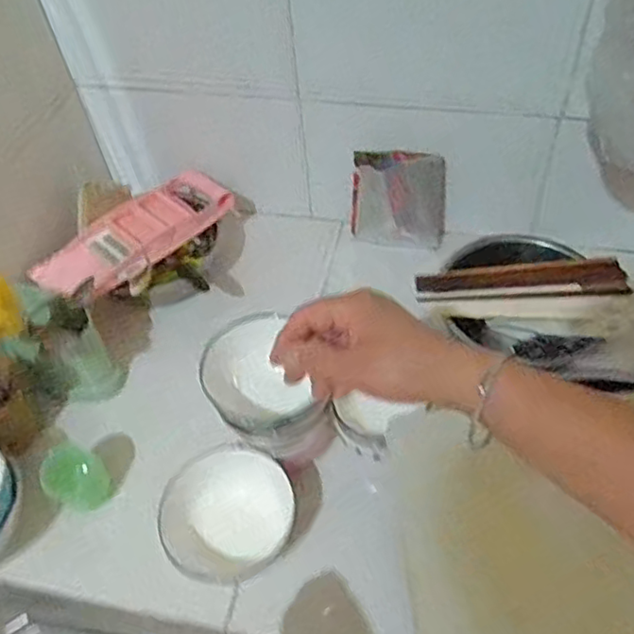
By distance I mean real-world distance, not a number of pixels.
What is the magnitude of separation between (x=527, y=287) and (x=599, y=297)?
0.260ft

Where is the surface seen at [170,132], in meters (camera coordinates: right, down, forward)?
(-0.212, -0.267, 0.909)

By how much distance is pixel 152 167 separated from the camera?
3.108ft

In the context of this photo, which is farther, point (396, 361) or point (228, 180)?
point (228, 180)

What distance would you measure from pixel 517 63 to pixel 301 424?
501 mm

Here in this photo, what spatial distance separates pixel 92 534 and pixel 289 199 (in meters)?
0.535

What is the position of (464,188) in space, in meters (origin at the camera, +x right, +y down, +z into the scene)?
(0.214, -0.187, 0.903)

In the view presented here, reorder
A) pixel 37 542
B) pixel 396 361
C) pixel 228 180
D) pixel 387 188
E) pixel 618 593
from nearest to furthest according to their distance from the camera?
pixel 396 361, pixel 618 593, pixel 37 542, pixel 387 188, pixel 228 180

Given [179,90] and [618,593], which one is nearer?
[618,593]

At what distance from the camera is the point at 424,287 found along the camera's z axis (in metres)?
0.773

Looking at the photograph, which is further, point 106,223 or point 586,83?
point 106,223

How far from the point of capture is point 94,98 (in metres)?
0.871

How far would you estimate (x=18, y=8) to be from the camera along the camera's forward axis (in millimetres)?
751

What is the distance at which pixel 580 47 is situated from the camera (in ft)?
2.222

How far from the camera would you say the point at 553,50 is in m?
0.705

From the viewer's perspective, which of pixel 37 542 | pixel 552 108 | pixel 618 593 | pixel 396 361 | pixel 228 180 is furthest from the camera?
pixel 228 180

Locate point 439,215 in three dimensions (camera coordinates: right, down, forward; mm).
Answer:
(175, -144, 887)

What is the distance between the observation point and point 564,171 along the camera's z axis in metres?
0.799

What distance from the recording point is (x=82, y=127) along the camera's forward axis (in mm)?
890

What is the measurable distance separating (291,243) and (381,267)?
0.171 m

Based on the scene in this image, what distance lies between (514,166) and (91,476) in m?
0.649

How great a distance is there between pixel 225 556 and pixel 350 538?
0.126m

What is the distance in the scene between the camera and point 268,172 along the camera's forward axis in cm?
93.4
